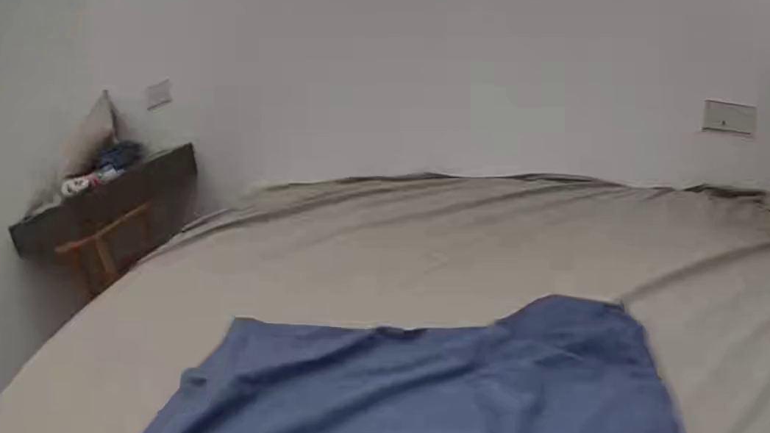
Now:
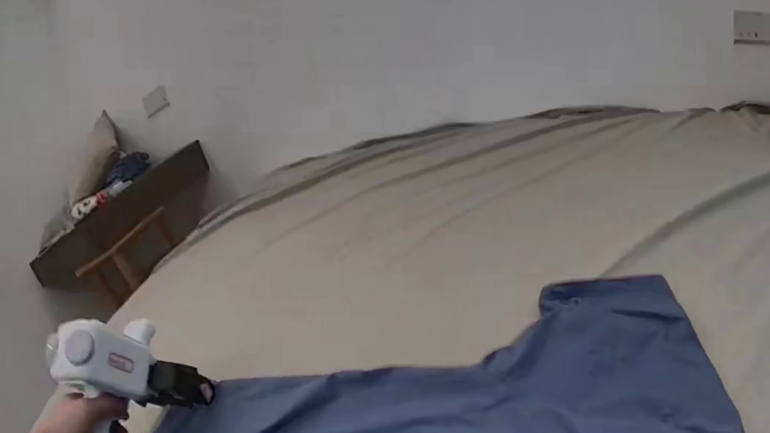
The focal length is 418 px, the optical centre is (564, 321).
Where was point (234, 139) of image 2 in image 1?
[225, 149]
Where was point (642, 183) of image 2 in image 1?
[605, 254]
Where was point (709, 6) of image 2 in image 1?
[685, 94]
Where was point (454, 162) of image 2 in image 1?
[437, 213]
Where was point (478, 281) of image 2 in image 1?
[455, 326]
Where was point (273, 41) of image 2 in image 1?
[281, 63]
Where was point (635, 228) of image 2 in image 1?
[595, 295]
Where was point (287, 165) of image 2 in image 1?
[274, 186]
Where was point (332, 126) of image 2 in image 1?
[323, 156]
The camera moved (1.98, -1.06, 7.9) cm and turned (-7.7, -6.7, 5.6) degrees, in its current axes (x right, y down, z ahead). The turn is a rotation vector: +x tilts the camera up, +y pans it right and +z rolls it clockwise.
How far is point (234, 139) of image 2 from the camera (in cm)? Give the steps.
In image 1: (225, 149)
Lens distortion: too large to triangulate
Estimated depth ≈ 114.0 cm
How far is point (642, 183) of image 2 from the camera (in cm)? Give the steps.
In image 1: (605, 254)
Lens distortion: small
With the camera's turn undone = (605, 254) rotated by (7.7, 6.7, -5.6) degrees = (647, 187)
Shift in x = 647 - 642 = 5 px, too small to triangulate
Estimated depth ≈ 68.7 cm
